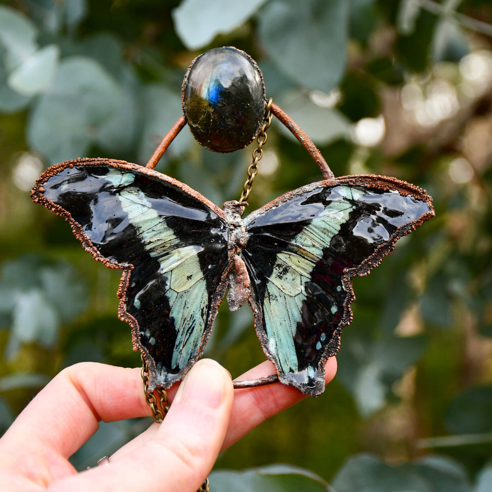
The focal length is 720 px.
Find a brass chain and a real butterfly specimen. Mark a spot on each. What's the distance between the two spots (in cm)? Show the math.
Brass chain: at (160, 408), depth ≈ 19.7 cm
Real butterfly specimen: at (225, 243), depth ≈ 18.7 cm
Offset in the image plane ≈ 4.8 cm
Depth offset = 19.7 − 18.7 = 1.0 cm
Straight-line distance = √(offset in the image plane² + depth offset²) = √(4.8² + 1.0²) = 4.9 cm
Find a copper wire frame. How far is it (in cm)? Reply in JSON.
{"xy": [310, 150], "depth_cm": 19.6}
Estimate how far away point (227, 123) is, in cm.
18.4
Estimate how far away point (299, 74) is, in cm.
22.5
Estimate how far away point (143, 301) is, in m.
0.182
